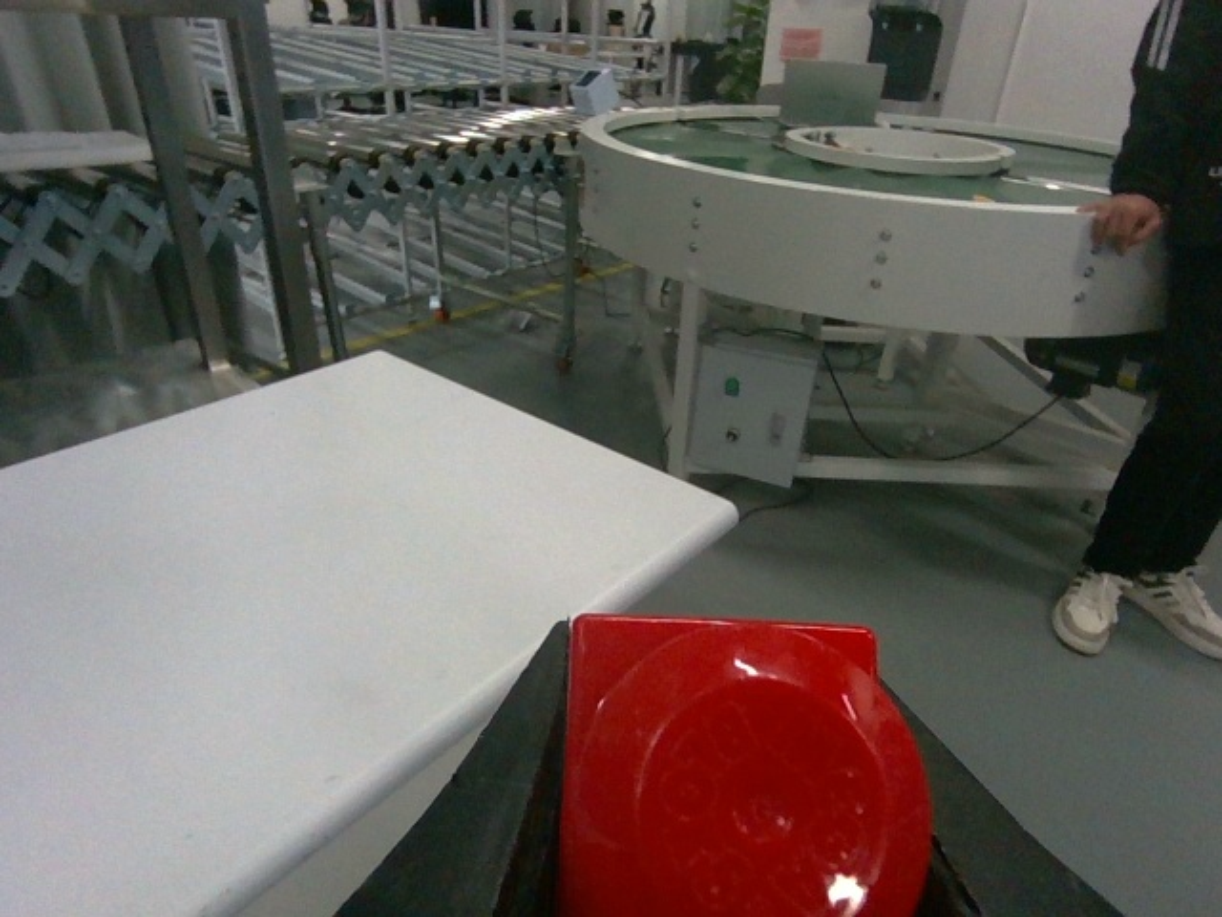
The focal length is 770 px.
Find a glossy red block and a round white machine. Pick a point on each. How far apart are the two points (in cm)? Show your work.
Glossy red block: at (745, 774), depth: about 6.3 cm
Round white machine: at (701, 195), depth: about 154.2 cm
Difference across the image: about 61.8 cm
Depth difference = 154.2 - 6.3 = 147.9 cm
Total distance = sqrt(difference across the image^2 + depth difference^2) = sqrt(61.8^2 + 147.9^2) = 160.3 cm
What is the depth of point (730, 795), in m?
0.062
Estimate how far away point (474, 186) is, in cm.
212.4
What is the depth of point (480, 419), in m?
0.748
